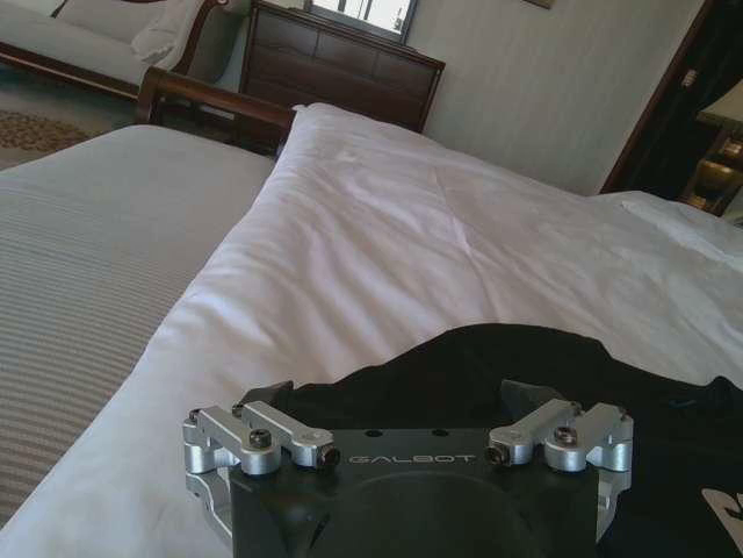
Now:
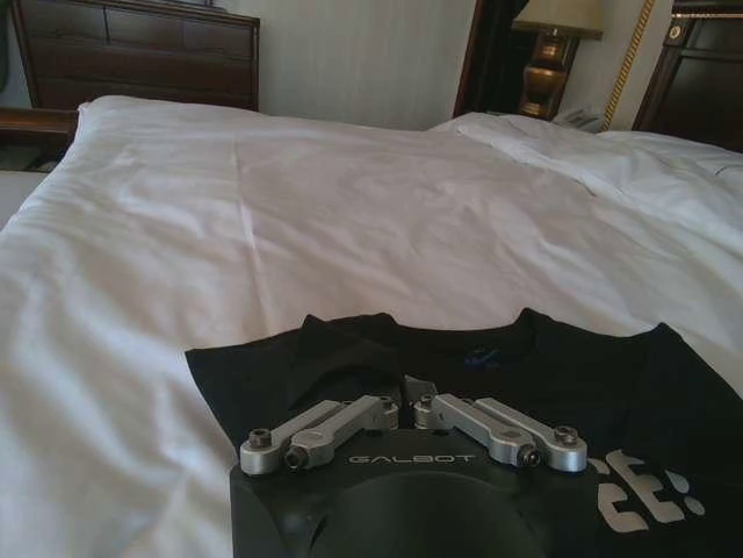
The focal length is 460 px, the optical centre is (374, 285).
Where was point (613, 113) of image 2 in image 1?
out of view
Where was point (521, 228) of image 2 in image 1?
[703, 308]
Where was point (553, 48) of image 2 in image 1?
[738, 146]
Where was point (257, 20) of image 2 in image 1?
[442, 64]
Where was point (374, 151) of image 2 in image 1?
[549, 203]
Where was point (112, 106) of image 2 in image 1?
[327, 112]
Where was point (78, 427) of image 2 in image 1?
[370, 343]
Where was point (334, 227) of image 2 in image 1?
[529, 257]
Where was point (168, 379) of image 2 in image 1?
[427, 331]
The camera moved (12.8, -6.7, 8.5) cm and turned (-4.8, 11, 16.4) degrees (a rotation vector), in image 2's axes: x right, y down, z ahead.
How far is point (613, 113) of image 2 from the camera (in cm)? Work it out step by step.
In image 1: out of view, so can't triangulate
Depth by eye ≈ 221.5 cm
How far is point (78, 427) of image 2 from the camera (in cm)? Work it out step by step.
In image 1: (370, 343)
Lens distortion: small
Without the rotation = (370, 343) rotated by (4.8, -11, -16.4) degrees = (293, 317)
Parallax in x = 293 - 78 = 215 px
Pixels from centre = 293 - 374 = -81 px
Depth = (focal length * move right - pixels from centre * move ahead) / parallax = (460 * 12.8 - (-81) * 8.5) / 215 = (5888 - (-688.5)) / 215 = 6576.5 / 215 = 30.6 cm
